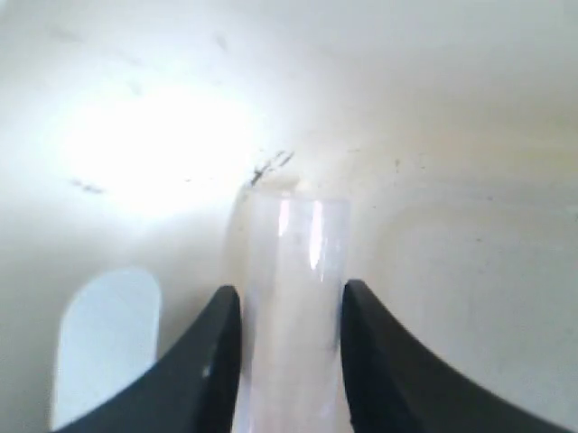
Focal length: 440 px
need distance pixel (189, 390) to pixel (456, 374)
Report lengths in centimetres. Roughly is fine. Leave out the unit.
5
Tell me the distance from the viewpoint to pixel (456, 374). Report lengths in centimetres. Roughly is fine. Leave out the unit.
8
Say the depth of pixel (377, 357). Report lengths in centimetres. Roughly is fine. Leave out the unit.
9
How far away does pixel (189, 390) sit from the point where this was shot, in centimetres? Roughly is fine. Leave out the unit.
7
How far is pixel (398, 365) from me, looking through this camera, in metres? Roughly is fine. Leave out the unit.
0.08
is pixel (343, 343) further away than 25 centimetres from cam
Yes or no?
no
